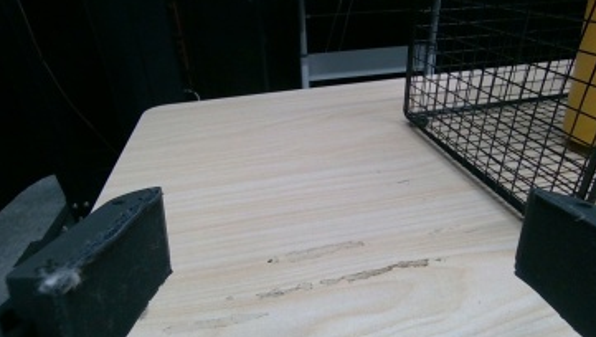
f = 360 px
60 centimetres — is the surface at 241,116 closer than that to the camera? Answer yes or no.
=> Yes
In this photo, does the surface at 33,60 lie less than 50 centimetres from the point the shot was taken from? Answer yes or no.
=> No
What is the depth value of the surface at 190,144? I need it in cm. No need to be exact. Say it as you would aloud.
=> Thirty-six centimetres
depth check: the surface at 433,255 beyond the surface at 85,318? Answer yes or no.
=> Yes
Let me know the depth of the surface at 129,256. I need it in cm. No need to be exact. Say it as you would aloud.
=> Seven centimetres
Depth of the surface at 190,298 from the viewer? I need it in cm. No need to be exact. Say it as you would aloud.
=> Nineteen centimetres
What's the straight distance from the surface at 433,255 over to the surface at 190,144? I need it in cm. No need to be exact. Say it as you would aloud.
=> Twenty-five centimetres
